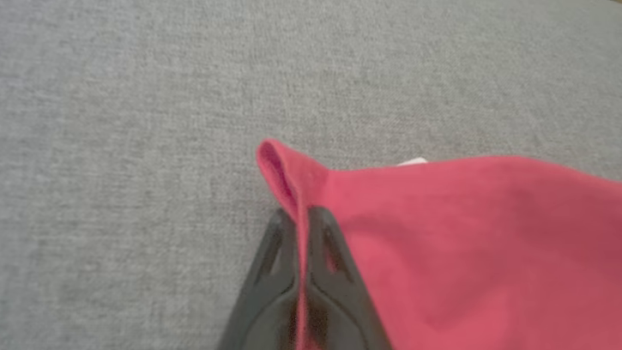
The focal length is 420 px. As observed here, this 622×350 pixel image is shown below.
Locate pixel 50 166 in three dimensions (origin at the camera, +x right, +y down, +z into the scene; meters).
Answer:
(-0.065, -0.002, 0.102)

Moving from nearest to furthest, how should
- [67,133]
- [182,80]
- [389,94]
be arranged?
[67,133] < [182,80] < [389,94]

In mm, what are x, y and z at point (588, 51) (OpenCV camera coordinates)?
(144, -64, 219)

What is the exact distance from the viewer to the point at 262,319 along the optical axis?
7.2cm

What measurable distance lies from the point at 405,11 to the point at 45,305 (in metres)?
0.174

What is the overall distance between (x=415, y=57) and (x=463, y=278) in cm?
9.3

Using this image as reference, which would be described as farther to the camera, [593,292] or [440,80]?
[440,80]

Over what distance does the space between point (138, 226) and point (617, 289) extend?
139 millimetres

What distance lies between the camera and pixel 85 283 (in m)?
0.089

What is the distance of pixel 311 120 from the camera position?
133 millimetres

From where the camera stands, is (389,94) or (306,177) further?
(389,94)

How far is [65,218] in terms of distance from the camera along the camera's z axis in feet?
0.314

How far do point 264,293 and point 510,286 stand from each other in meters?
0.075

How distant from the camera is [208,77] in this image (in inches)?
5.20

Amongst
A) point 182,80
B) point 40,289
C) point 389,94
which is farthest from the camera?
point 389,94

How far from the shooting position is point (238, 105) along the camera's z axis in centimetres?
12.9

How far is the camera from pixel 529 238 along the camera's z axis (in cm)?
12.3

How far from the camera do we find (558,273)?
0.124 meters

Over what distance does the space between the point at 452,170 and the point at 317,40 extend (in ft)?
0.228

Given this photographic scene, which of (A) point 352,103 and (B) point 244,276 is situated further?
(A) point 352,103

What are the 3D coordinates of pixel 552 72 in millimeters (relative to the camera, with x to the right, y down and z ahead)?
(110, -47, 193)

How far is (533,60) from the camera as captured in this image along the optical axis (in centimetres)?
19.5

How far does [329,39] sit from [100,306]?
0.120m
